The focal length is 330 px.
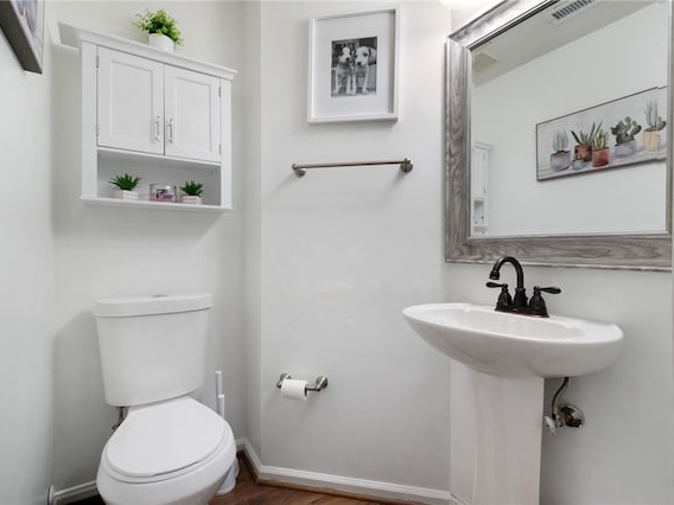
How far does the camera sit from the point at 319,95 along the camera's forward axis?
4.82 ft

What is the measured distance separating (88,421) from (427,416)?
1.45 meters

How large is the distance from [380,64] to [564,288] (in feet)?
3.72

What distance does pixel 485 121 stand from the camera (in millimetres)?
1253

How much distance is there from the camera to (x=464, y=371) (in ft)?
3.72

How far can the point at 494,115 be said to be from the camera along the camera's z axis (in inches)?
48.7

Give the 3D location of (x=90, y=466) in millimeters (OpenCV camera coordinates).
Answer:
(-1063, 925, 1415)

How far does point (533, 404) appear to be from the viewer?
0.98 m

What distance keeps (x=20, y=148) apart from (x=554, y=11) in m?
1.69

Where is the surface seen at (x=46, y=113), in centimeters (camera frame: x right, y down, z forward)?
(-110, -53, 124)

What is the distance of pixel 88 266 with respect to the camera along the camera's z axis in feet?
4.63

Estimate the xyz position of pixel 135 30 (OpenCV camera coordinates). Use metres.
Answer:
(-0.93, -1.02, 1.51)

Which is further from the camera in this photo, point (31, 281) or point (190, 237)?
point (190, 237)

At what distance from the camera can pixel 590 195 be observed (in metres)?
0.98

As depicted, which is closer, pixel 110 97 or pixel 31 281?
pixel 31 281

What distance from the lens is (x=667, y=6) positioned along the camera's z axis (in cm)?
82

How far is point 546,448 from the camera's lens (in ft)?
3.47

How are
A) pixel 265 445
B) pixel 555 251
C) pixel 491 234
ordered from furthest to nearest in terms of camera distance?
pixel 265 445 → pixel 491 234 → pixel 555 251

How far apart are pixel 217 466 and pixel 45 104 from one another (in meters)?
1.42

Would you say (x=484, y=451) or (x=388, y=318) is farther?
(x=388, y=318)

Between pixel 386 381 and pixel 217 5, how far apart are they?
2.04 meters

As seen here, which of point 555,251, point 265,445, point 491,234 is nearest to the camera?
point 555,251

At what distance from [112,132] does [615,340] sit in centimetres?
175
